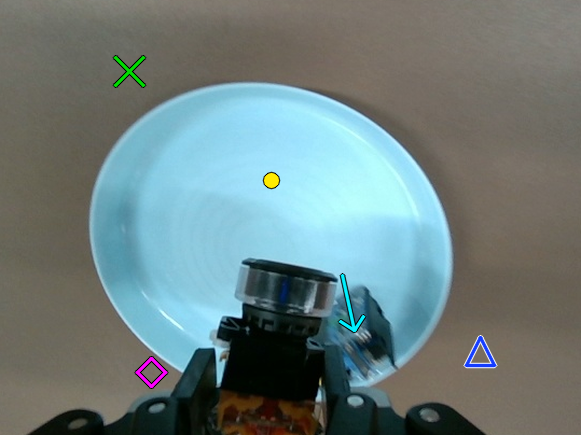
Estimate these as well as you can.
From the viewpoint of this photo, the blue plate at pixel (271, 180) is 21 cm away.
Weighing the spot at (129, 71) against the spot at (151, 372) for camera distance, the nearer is the spot at (129, 71).
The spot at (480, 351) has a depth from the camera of 24 cm.
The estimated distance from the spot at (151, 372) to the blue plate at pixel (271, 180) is 17 cm.
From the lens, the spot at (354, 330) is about 21 cm away.
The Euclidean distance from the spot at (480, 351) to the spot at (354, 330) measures 8 cm.
